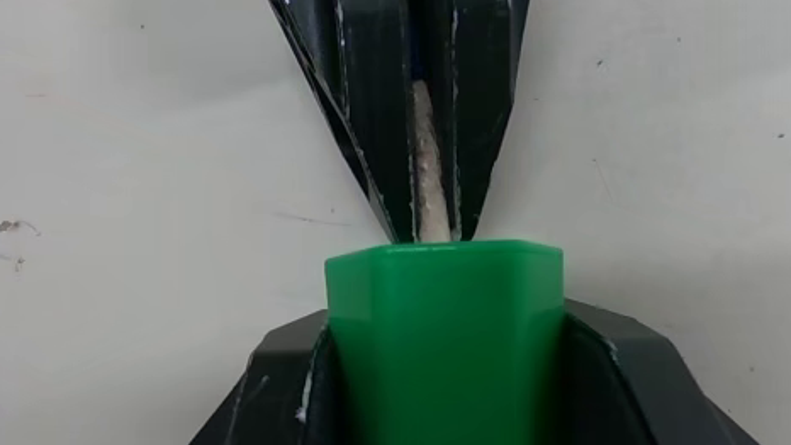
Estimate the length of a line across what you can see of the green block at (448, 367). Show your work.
Physical span ≈ 2.6 cm
Endpoints: (343, 371), (555, 363)
Span in the image = sqrt((555 - 343)^2 + (371 - 363)^2) = 212 px
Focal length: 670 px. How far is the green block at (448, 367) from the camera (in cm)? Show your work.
Depth = focal length * physical span / span in the image = 670 * 2.6 / 212 = 8.2 cm
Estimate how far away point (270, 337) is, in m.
0.084
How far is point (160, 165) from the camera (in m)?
0.112
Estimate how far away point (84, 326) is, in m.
0.109
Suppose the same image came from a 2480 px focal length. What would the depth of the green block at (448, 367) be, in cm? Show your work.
Depth = focal length * physical span / span in the image = 2480 * 2.6 / 212 = 30.4 cm
